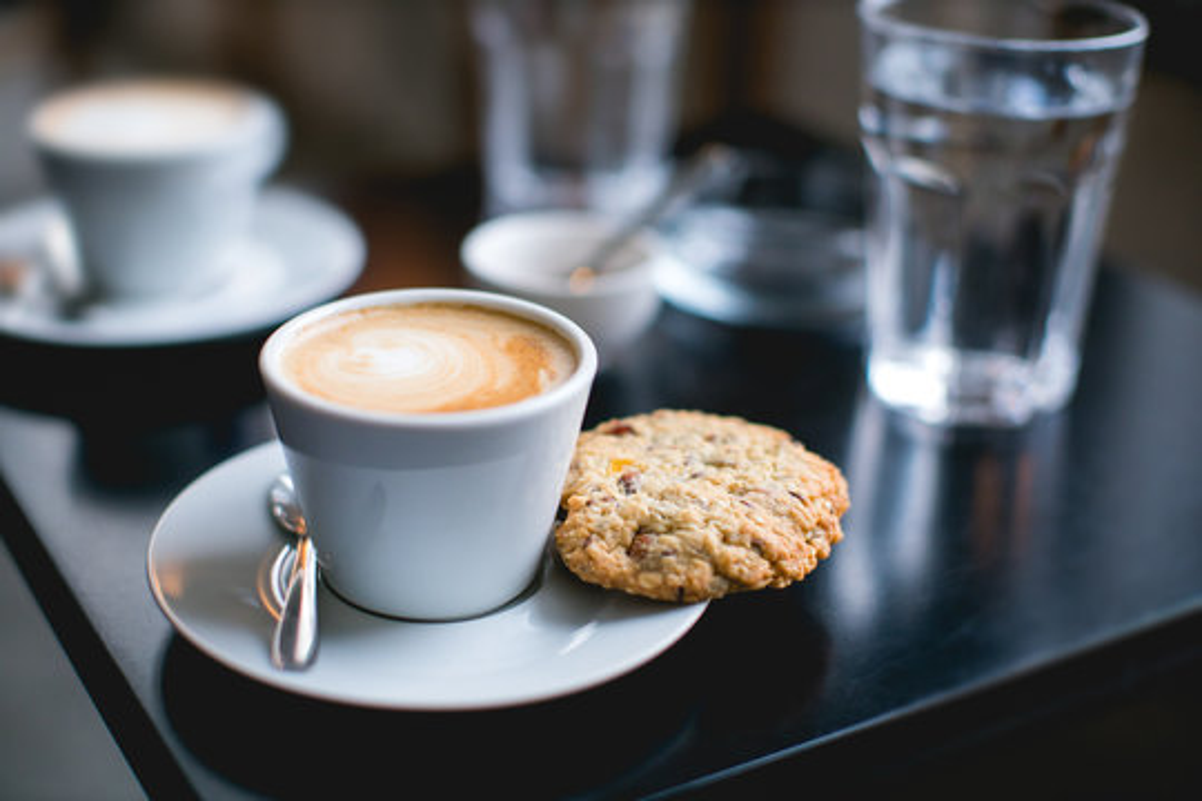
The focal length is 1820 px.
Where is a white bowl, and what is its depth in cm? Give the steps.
Location: (555, 259)
Endpoints: (470, 232), (657, 308)
Span in the image = √((657 − 470)² + (308 − 232)²) = 202 px
Real span ≈ 7.7 cm
Depth = focal length × real span / span in the image = 1820 × 7.7 / 202 = 69.4 cm
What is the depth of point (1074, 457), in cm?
61.7
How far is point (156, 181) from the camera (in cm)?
66.1
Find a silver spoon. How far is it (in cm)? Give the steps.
Location: (299, 586)
Endpoints: (288, 475), (299, 668)
Span in the image = √((299 − 288)² + (668 − 475)²) = 193 px
Real span ≈ 4.7 cm
Depth = focal length × real span / span in the image = 1820 × 4.7 / 193 = 44.3 cm
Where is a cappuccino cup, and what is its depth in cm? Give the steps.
Location: (428, 441)
Endpoints: (424, 290), (432, 619)
Span in the image = √((432 − 424)² + (619 − 290)²) = 329 px
Real span ≈ 8.3 cm
Depth = focal length × real span / span in the image = 1820 × 8.3 / 329 = 45.9 cm
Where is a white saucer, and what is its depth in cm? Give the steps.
Location: (379, 648)
Endpoints: (148, 564), (659, 653)
Span in the image = √((659 − 148)² + (653 − 564)²) = 519 px
Real span ≈ 12.9 cm
Depth = focal length × real span / span in the image = 1820 × 12.9 / 519 = 45.2 cm
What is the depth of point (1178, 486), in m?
0.603
